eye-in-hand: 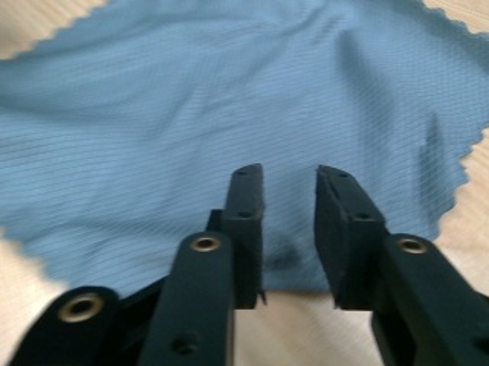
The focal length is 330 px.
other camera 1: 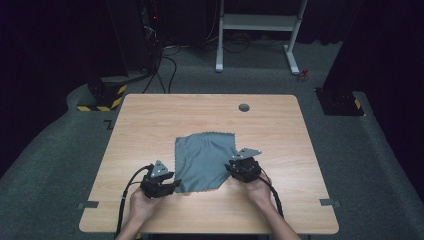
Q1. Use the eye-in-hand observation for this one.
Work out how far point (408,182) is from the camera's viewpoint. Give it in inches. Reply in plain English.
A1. That's 5.7 inches.

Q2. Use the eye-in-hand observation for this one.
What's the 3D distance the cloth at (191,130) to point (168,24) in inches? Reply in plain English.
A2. It's about 3.4 inches.

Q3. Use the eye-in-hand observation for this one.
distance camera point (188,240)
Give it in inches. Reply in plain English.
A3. Roughly 2.9 inches from the viewpoint.

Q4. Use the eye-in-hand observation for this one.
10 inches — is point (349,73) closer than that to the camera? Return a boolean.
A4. true

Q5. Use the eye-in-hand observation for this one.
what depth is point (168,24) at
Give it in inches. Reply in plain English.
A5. It's 8.2 inches away.

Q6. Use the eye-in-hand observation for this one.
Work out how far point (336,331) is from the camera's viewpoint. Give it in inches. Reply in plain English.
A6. 4.6 inches from the camera.

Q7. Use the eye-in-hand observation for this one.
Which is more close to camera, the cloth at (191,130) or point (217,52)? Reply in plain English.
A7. The cloth at (191,130), it seems.

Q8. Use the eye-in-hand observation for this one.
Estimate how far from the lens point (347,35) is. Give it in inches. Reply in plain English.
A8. Looks like 7.8 inches.

